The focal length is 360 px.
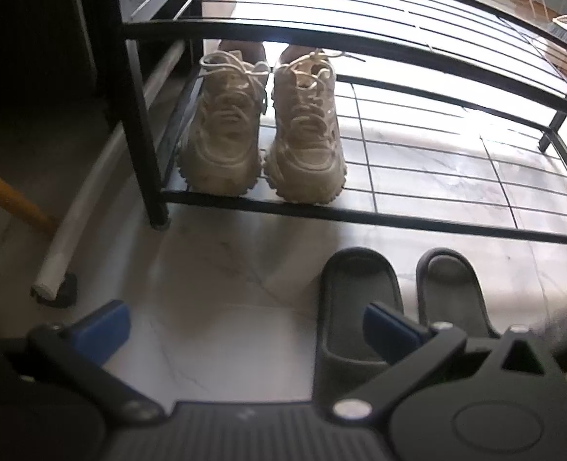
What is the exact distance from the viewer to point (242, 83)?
0.361m

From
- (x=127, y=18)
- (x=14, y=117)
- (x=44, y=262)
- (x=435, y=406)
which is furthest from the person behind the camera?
(x=14, y=117)

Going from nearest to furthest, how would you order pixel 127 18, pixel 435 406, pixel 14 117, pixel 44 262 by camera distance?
pixel 435 406 → pixel 127 18 → pixel 44 262 → pixel 14 117

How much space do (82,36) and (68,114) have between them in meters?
0.183

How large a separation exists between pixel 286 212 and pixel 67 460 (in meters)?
0.346

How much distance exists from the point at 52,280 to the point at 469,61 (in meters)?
0.395

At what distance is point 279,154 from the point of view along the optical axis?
1.247 ft

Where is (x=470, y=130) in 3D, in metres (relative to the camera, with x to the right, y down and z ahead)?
(0.363, -0.186, 0.606)

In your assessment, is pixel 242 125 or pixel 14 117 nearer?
pixel 242 125

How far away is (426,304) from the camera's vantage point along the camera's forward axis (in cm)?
35.5

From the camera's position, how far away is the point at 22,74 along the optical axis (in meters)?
0.386

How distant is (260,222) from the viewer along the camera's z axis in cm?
42.4

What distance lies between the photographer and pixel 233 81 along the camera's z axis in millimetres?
359

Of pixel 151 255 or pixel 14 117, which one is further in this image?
pixel 14 117

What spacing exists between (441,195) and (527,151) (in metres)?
0.330

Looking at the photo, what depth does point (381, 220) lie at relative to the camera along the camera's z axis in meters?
0.388

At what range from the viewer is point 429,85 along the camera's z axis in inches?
27.29

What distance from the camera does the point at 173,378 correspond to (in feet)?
1.003

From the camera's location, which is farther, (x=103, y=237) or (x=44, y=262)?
(x=103, y=237)

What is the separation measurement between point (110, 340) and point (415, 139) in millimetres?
560

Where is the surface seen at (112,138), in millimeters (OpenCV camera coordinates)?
(-195, -106, 371)

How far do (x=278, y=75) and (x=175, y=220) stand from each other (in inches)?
8.27

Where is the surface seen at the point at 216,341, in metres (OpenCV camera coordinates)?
(-0.064, 0.108, 0.334)
